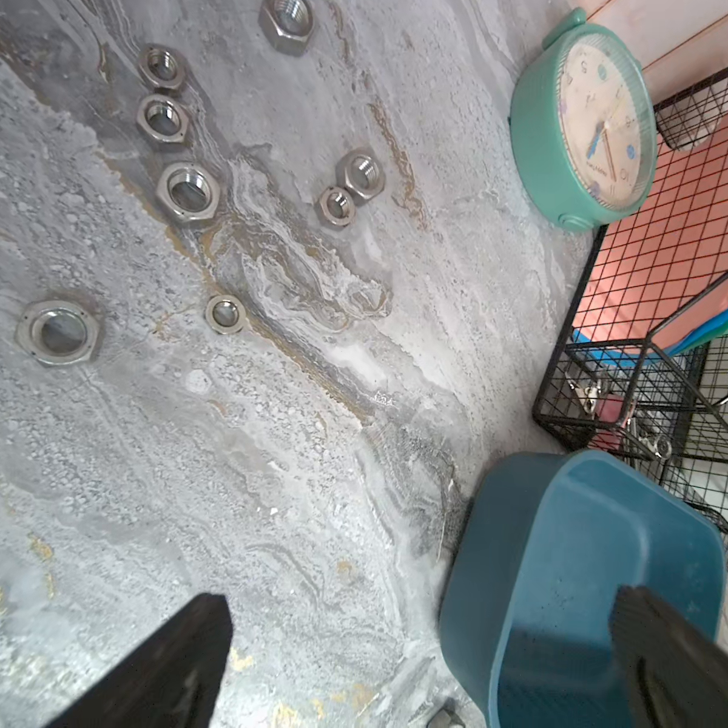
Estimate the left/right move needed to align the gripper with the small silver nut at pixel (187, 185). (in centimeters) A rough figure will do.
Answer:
11 cm left.
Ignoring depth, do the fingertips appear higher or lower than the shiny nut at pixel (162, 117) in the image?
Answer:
Lower.
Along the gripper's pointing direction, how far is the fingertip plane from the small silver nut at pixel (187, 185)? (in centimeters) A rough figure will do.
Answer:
Roughly 14 cm.
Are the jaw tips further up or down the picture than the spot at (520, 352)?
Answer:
Down.
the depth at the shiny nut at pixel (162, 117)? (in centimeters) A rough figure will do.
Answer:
Roughly 18 cm.
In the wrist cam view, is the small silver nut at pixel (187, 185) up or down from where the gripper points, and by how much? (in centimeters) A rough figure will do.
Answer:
8 cm up.
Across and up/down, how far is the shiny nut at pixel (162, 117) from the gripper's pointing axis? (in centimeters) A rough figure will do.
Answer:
11 cm left and 10 cm up.
